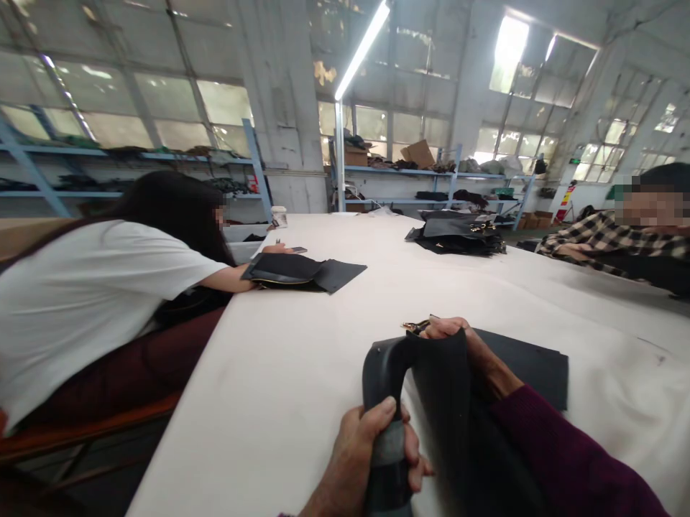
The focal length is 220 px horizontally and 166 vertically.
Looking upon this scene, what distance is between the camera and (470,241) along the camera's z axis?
3.319 feet

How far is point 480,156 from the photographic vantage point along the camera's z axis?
372.5 centimetres

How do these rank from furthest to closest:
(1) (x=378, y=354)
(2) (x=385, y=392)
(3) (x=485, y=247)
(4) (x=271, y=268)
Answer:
(3) (x=485, y=247)
(4) (x=271, y=268)
(1) (x=378, y=354)
(2) (x=385, y=392)

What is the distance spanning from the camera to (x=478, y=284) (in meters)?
0.63

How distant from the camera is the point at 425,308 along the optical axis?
51.4 cm

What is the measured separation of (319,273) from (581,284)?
32.61 inches

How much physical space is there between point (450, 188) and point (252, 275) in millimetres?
3788

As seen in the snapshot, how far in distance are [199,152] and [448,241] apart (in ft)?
12.09

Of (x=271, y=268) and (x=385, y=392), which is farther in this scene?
(x=271, y=268)

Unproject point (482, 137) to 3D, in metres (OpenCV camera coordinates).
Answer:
(2.563, -3.043, 3.799)

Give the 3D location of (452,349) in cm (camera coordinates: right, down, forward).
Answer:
(14.6, 16.7, 28.0)

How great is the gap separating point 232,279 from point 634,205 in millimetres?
1421

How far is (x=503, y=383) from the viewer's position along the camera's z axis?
0.24m

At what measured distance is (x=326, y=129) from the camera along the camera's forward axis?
11.608ft

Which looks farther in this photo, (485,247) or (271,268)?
(485,247)

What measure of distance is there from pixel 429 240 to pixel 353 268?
55.7 centimetres

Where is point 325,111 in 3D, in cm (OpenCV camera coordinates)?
(-25.0, -277.6, 339.3)

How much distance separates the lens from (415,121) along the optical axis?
350.3cm

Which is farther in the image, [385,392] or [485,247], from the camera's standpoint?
[485,247]

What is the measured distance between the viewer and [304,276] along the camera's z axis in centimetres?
74.2

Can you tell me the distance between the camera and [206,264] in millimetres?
670

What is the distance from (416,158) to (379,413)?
3.85m

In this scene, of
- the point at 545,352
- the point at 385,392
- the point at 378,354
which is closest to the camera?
the point at 385,392
